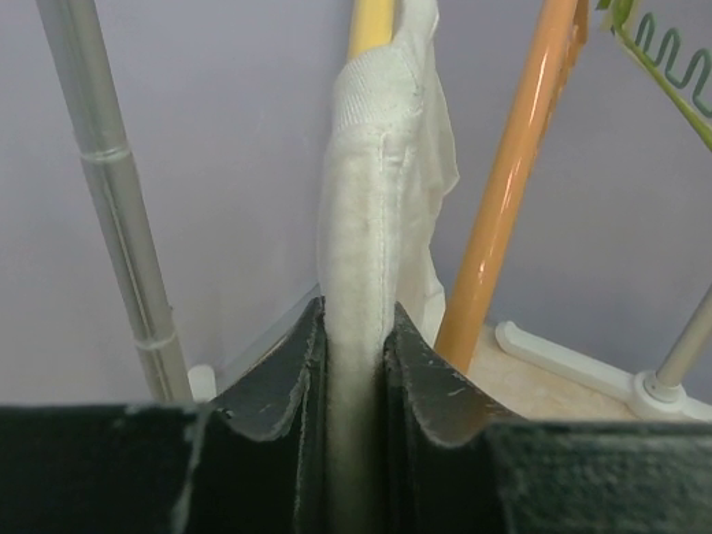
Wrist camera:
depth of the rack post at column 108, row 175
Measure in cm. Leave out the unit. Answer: 22.9
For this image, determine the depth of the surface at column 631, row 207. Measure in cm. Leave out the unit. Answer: 57.5
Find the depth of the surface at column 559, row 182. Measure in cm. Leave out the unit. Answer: 60.8
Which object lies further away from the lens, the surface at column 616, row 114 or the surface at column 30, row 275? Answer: surface at column 616, row 114
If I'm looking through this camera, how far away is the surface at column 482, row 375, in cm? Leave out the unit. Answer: 63.0
